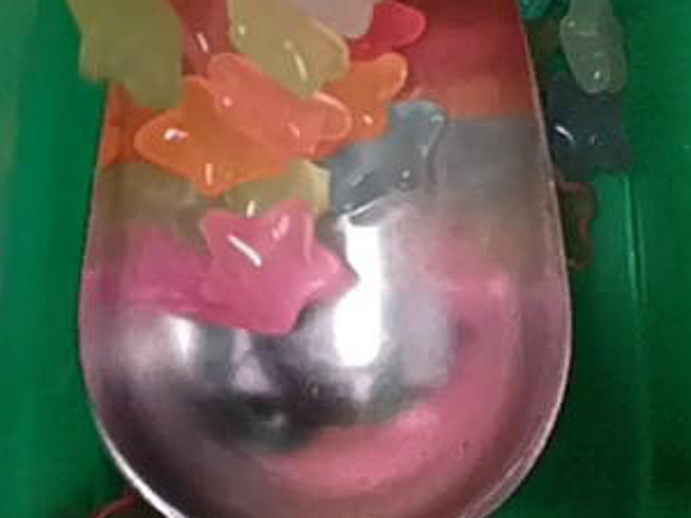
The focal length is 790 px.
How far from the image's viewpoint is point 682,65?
0.125 metres

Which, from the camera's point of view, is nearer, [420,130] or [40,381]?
[40,381]

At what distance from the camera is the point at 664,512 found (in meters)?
0.133

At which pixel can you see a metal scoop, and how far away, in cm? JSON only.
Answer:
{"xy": [371, 381], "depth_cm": 10.2}

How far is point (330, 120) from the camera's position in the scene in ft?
0.342

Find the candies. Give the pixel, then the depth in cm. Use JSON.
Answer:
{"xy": [233, 58], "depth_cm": 10.2}

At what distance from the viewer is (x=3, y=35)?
7.3cm

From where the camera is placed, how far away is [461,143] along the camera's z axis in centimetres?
10.8

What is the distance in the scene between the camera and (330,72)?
104 mm

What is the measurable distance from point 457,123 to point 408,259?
2.1cm

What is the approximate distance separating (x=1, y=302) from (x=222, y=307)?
0.106ft

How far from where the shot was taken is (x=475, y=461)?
9.7cm

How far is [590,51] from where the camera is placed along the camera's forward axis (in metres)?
0.141

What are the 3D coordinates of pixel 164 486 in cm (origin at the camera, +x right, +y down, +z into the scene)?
(-2.2, 2.8, 9.2)

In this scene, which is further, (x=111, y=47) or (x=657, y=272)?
(x=657, y=272)

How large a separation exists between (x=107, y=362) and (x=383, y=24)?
61mm

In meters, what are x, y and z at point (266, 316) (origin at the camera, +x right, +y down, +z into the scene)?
(-0.010, 0.007, 0.102)

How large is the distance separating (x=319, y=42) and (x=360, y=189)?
0.068ft

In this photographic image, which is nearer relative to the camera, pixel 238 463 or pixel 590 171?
pixel 238 463
